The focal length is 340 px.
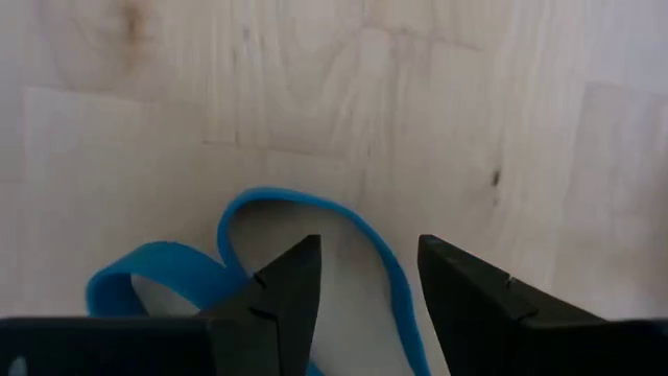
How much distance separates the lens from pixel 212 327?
35mm

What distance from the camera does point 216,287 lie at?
0.327ft

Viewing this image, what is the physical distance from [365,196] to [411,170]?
19mm

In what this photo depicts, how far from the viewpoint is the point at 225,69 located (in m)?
0.102

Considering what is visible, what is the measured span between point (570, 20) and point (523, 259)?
0.092 metres

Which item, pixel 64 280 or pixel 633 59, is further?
pixel 633 59

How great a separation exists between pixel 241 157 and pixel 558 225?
0.125 meters

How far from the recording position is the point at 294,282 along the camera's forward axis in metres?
0.072

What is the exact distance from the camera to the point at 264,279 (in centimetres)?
7.4

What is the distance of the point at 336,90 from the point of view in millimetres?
110

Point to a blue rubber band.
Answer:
(251, 261)

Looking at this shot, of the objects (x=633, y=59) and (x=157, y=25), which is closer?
(x=157, y=25)

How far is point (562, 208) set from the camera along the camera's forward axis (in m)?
0.134

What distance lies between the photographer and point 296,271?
7.8cm

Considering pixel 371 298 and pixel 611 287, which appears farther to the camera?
pixel 611 287

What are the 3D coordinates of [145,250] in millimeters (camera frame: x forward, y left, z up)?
(100, 56, -18)

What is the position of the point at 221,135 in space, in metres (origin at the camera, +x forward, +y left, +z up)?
(0.104, 0.035, 0.017)

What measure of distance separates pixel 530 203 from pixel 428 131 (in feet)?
0.170
